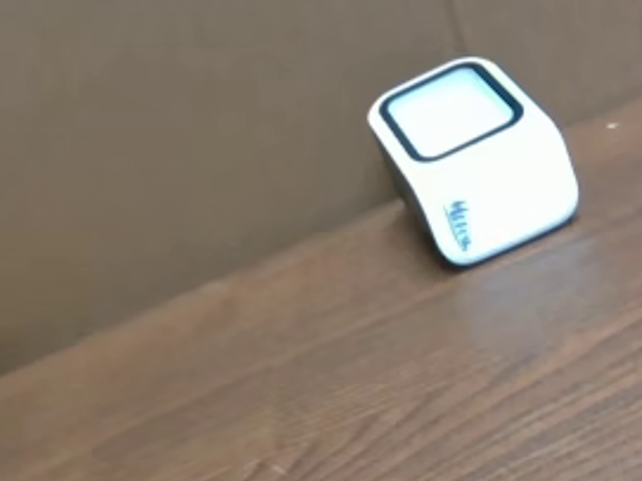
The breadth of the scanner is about 93 mm.
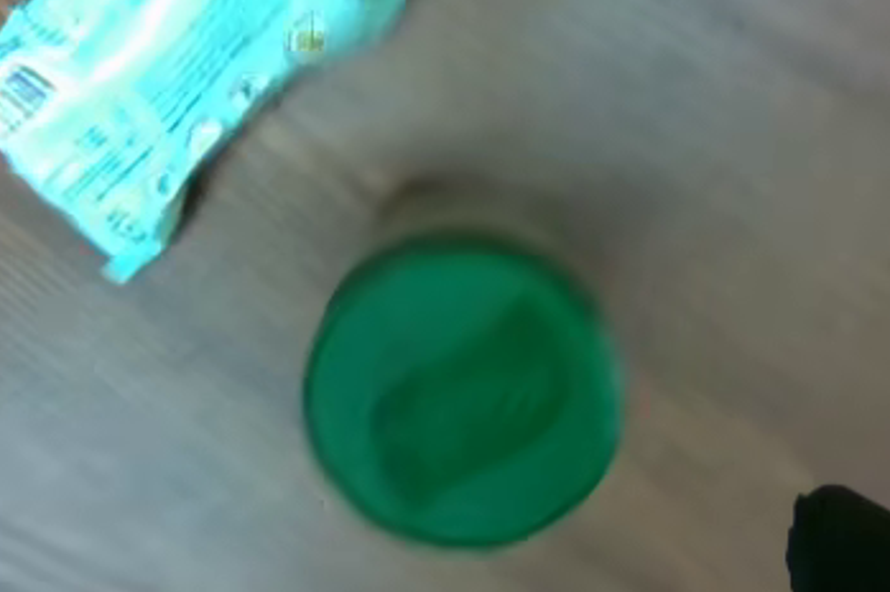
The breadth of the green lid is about 63 mm.
